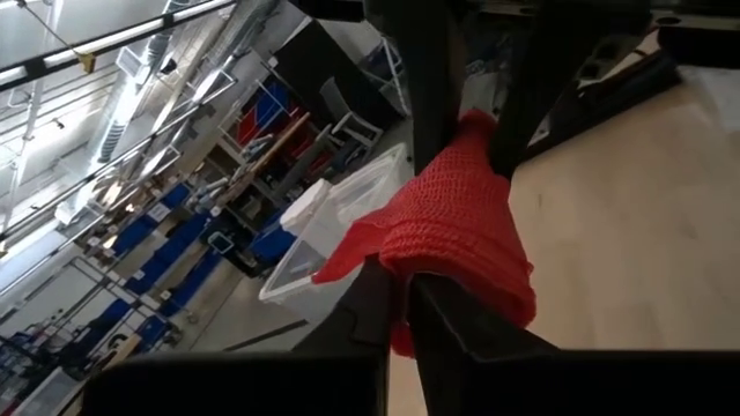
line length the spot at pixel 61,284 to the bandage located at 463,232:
5.17 meters
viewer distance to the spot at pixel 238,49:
5.23 meters
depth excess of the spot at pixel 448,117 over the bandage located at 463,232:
0.03 meters
